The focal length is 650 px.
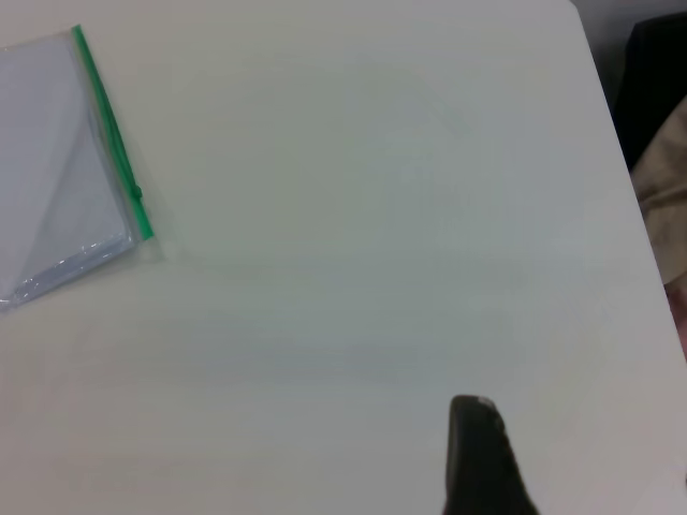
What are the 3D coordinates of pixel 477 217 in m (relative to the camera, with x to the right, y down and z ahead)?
(0.121, -0.040, 0.565)

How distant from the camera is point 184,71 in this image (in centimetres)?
66.1

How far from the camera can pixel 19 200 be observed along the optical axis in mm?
586

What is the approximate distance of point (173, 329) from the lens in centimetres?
51.9

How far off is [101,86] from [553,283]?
18.28 inches

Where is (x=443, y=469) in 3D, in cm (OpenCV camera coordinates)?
(7.4, 14.5, 46.0)

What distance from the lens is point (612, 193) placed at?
578 millimetres

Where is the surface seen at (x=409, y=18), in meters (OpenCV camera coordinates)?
(0.075, -0.258, 0.691)

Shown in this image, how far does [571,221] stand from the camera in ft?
1.846

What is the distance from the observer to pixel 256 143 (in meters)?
0.611

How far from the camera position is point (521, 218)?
0.565 m

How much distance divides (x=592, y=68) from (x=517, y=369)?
344 mm

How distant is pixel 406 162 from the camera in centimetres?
59.5

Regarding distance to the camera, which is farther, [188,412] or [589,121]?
[589,121]

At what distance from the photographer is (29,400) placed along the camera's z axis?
1.603 feet

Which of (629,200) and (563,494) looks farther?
(629,200)

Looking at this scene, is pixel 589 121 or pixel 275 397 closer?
pixel 275 397

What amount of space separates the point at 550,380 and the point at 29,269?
427 millimetres

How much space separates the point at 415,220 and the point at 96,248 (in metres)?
0.274

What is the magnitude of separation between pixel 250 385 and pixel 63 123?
0.326 m

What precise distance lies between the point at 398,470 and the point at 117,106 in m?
0.430
